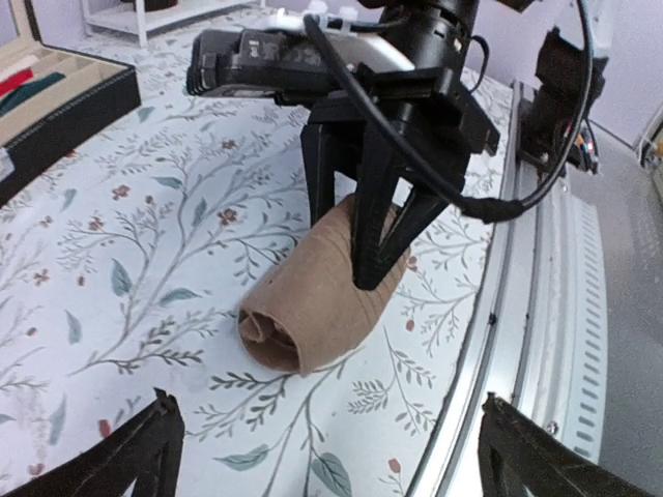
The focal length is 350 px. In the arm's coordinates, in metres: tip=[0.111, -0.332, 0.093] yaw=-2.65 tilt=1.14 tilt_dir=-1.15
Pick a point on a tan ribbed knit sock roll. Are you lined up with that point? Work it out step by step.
Tan ribbed knit sock roll: pixel (305, 316)
Where the gripper would land if lowered vertically: (302, 450)
Gap right in the picture ≈ -0.006 m
Gap up in the picture ≈ 0.050 m
Picture right, in the arm's axes = (cos(yaw), sin(yaw)) = (cos(-2.65), sin(-2.65)) = (-0.882, -0.472)
Picture up, in the arm's axes = (-sin(yaw), cos(yaw)) = (0.472, -0.882)
Move = gap right × picture right + gap up × picture up = -0.006 × (-0.882, -0.472) + 0.050 × (0.472, -0.882) = (0.029, -0.041) m
Target = tip + move = (0.111, -0.332) + (0.029, -0.041) = (0.140, -0.373) m
Length of the move = √(0.029² + (-0.041)²) = 0.050 m
Lined up (within 0.02 m)? 0.050 ≥ 0.02, so no
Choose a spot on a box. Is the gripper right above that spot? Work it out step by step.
Box: pixel (54, 121)
Where the gripper would land if lowered vertically: (302, 450)
Gap right in the picture ≈ -0.241 m
Gap up in the picture ≈ 0.214 m
Picture right, in the arm's axes = (cos(yaw), sin(yaw)) = (cos(-2.65), sin(-2.65)) = (-0.882, -0.472)
Picture up, in the arm's axes = (-sin(yaw), cos(yaw)) = (0.472, -0.882)
Move = gap right × picture right + gap up × picture up = -0.241 × (-0.882, -0.472) + 0.214 × (0.472, -0.882) = (0.314, -0.075) m
Target = tip + move = (0.111, -0.332) + (0.314, -0.075) = (0.425, -0.407) m
Length of the move = √(0.314² + (-0.075)²) = 0.323 m
Lined up (within 0.02 m)? 0.323 ≥ 0.02, so no
